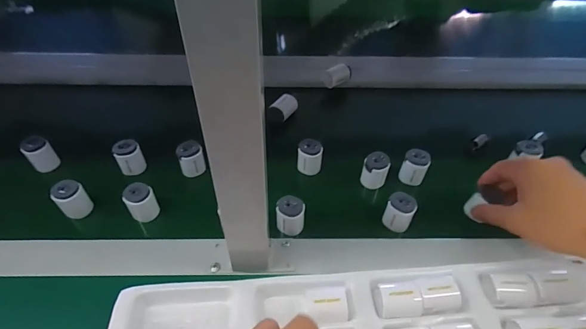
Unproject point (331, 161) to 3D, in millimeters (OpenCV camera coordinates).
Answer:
(55, -4, 500)

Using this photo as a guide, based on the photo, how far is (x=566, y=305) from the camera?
0.324 m

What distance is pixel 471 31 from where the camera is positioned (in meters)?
1.037

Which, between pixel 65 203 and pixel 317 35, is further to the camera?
pixel 317 35

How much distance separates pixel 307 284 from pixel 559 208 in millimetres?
236

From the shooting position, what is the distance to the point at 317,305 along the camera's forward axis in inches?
12.30

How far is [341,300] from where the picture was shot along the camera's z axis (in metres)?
0.314

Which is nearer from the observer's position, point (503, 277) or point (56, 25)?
point (503, 277)

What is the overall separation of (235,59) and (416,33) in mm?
1022

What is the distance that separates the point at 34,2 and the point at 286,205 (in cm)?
88.3

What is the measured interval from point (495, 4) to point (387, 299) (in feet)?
3.214

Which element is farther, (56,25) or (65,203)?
(56,25)

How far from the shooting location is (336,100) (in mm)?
590

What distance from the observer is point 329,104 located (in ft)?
1.889

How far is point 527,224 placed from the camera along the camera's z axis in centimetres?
33.8

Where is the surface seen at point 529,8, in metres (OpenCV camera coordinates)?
(0.631, -0.416, 0.938)

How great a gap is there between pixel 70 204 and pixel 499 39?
112.6cm

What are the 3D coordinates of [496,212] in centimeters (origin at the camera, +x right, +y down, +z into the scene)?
(21.6, 5.1, 37.4)

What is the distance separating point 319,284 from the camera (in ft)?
1.075

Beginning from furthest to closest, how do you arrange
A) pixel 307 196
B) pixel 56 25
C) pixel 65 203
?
1. pixel 56 25
2. pixel 307 196
3. pixel 65 203

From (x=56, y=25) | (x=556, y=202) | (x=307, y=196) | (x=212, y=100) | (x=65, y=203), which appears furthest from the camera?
(x=56, y=25)

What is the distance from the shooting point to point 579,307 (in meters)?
0.322

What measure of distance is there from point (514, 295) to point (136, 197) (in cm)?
39.2
